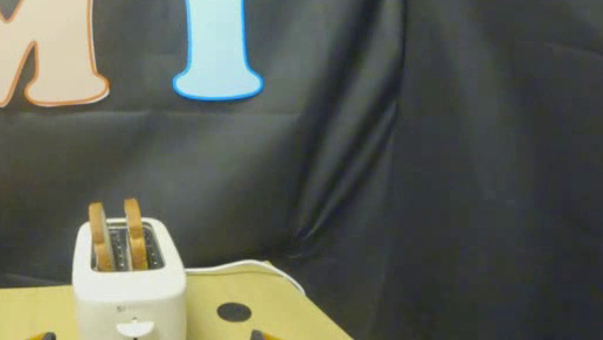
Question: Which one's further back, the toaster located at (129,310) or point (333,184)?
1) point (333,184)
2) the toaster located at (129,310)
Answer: 1) point (333,184)

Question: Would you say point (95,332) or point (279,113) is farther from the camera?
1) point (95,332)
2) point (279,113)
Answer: 2) point (279,113)

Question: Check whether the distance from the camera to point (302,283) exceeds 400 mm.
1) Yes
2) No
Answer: 1) Yes

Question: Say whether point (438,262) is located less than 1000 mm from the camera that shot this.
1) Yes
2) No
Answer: 1) Yes

